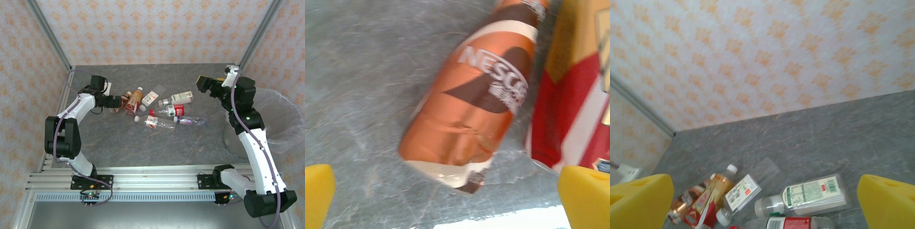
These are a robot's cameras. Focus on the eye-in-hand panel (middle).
### The brown bottle @ x=475, y=97 on the left side of the tool?
no

### The red bottle @ x=583, y=85 on the left side of the tool?
no

### In the wrist camera image, does the gripper need to move up or down to point straight at the brown bottle @ x=475, y=97?
up

### If the gripper moves 1.2 inches in the direction it points, is it still short of the red bottle @ x=583, y=85, or not?
yes

### Vertical offset of the red bottle @ x=583, y=85 w.r.t. gripper axis, tool frame. Answer in inches.
up 0.7

### Please estimate how far the brown bottle @ x=475, y=97 lies ahead of the gripper tips along its pointing axis. Answer in inches. Number only.
1.5

